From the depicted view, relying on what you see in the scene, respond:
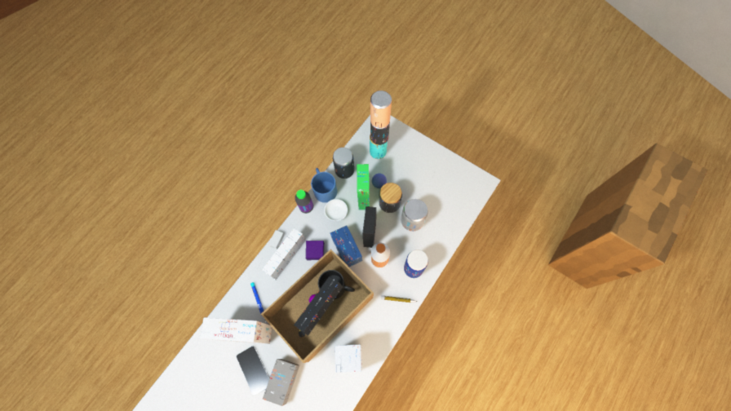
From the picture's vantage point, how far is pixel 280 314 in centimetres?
141.3

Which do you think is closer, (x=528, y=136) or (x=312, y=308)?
(x=312, y=308)

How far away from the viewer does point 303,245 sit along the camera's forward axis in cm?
149.8

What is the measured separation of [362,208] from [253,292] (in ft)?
1.591

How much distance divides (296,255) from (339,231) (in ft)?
0.616

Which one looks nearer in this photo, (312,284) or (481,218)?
(312,284)

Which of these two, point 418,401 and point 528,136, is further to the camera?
point 528,136

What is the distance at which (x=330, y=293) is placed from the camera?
1.303m

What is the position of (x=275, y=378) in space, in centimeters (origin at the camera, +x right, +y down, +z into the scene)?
(-27.8, 53.5, 128.0)

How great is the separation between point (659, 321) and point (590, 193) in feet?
2.529

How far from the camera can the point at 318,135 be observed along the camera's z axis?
104.56 inches

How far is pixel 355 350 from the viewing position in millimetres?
1184

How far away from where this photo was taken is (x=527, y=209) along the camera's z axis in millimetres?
2464

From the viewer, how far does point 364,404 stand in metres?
2.114

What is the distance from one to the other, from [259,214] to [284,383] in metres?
1.358

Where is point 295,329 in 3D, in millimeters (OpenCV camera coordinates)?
(-235, 419, 1395)

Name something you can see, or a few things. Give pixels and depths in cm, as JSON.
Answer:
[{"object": "box", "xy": [318, 306], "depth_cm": 128.9}, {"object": "ball", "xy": [378, 180], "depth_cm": 152.3}, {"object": "jar", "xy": [415, 263], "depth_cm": 131.8}, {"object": "block", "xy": [314, 249], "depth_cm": 145.4}]

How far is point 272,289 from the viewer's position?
56.94 inches
